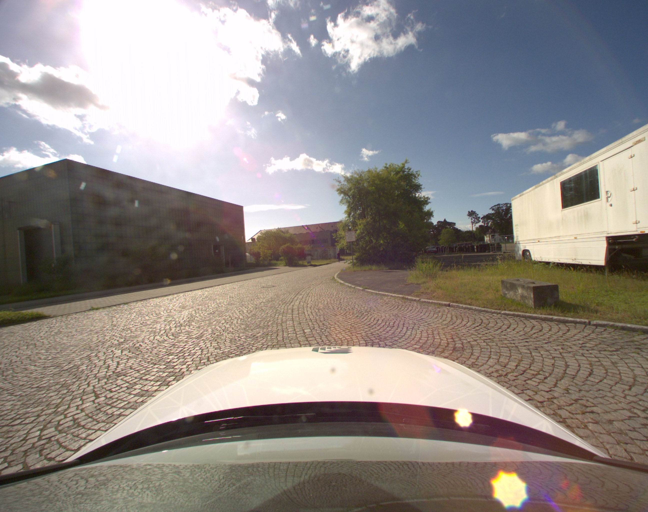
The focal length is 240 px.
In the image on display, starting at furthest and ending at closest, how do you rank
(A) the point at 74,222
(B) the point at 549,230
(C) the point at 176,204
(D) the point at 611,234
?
1. (C) the point at 176,204
2. (A) the point at 74,222
3. (B) the point at 549,230
4. (D) the point at 611,234

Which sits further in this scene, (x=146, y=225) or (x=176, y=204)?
(x=176, y=204)

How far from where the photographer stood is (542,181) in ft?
32.7

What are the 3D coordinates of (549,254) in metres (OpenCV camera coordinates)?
(8.92, 0.02, 9.78)

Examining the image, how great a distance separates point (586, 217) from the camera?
7610 mm

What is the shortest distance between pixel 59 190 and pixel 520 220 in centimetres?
3343

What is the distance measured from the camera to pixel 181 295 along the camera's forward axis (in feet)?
36.9

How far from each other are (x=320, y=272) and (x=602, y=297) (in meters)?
16.5

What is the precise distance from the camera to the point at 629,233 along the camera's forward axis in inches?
241

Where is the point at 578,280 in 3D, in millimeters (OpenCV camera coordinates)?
(6901, 720, 6702)

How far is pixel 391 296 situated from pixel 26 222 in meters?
32.5

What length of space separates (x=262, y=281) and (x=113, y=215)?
18.1 m

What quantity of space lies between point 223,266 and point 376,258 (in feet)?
68.2

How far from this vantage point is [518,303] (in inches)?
209

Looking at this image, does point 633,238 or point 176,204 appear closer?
point 633,238

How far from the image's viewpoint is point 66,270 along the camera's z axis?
15.6 metres

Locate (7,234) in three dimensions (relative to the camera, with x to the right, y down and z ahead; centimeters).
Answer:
(-3002, -187, 2268)

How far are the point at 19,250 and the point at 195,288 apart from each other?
73.5ft

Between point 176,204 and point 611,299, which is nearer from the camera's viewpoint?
point 611,299

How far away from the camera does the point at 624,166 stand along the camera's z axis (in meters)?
6.14

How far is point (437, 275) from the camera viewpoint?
1016cm

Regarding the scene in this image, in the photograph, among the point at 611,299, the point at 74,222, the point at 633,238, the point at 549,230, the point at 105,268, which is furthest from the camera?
the point at 74,222

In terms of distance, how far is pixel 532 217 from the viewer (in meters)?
11.0
